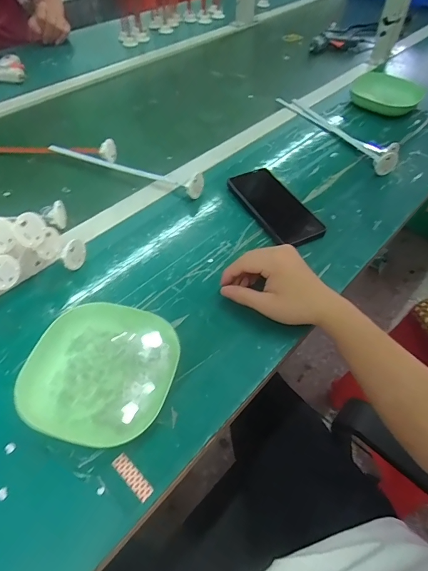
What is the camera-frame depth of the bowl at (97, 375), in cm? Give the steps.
Edges: (16, 377), (174, 377)
True size across the line of sight ≈ 15.8 cm
Size in pixels = 174 - 16 = 158 px
Focal length ≈ 370 px
Distance = focal length * true size / size in pixels = 370 * 15.8 / 158 = 37.0 cm
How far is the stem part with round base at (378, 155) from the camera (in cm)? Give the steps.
Edges: (275, 100), (398, 153)
True size across the line of sight ≈ 25.1 cm
Size in pixels = sqrt((398 - 275)^2 + (153 - 100)^2) = 134 px
Distance = focal length * true size / size in pixels = 370 * 25.1 / 134 = 69.3 cm
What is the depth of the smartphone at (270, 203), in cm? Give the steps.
Edges: (239, 174), (308, 242)
True size across the line of sight ≈ 14.5 cm
Size in pixels = sqrt((308 - 239)^2 + (242 - 174)^2) = 97 px
Distance = focal length * true size / size in pixels = 370 * 14.5 / 97 = 55.3 cm
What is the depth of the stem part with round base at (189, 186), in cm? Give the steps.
Edges: (52, 145), (200, 195)
True size across the line of sight ≈ 25.5 cm
Size in pixels = sqrt((200 - 52)^2 + (195 - 145)^2) = 156 px
Distance = focal length * true size / size in pixels = 370 * 25.5 / 156 = 60.5 cm
